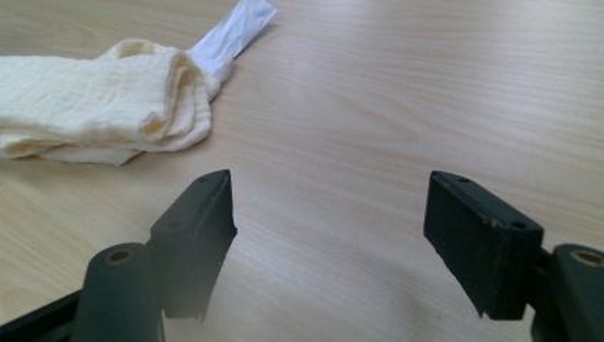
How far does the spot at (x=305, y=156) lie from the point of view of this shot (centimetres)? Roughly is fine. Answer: 18
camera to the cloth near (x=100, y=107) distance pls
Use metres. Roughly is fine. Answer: 0.19
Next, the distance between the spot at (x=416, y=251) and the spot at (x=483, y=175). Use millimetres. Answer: 55
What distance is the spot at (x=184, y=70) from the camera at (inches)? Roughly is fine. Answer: 8
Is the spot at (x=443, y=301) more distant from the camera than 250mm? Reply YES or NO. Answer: NO.
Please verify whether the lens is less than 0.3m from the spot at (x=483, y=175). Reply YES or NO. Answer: YES.
